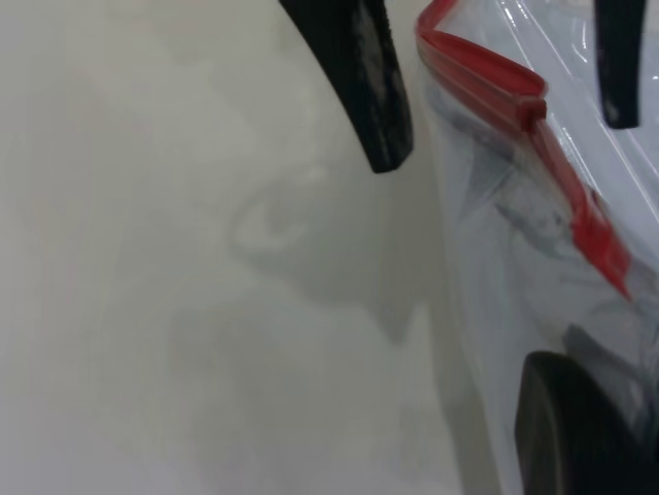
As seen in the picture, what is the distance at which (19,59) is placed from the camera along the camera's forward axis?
0.41m

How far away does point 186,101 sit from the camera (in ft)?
1.24

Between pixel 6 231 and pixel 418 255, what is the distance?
23.1cm

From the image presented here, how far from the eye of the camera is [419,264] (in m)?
0.31

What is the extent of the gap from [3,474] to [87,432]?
0.04 meters

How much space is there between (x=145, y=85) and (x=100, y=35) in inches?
2.28

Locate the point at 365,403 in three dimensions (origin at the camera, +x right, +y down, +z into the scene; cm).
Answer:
(1.3, 6.7, 28.3)

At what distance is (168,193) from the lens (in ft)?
1.15

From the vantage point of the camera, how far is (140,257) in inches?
13.20

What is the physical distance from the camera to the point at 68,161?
37.2 centimetres

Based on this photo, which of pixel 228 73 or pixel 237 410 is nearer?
pixel 237 410

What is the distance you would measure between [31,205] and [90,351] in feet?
0.34

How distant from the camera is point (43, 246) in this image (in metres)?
0.35

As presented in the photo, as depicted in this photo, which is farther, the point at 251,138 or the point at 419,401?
the point at 251,138

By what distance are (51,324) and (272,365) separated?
0.397ft

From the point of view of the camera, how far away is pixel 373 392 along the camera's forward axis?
0.28m

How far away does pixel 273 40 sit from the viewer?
38.6cm

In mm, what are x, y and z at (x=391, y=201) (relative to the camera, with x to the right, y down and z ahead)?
(28, -28, 324)

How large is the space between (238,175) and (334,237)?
68 millimetres

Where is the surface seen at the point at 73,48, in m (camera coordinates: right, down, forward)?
(-0.169, -0.133, 0.411)
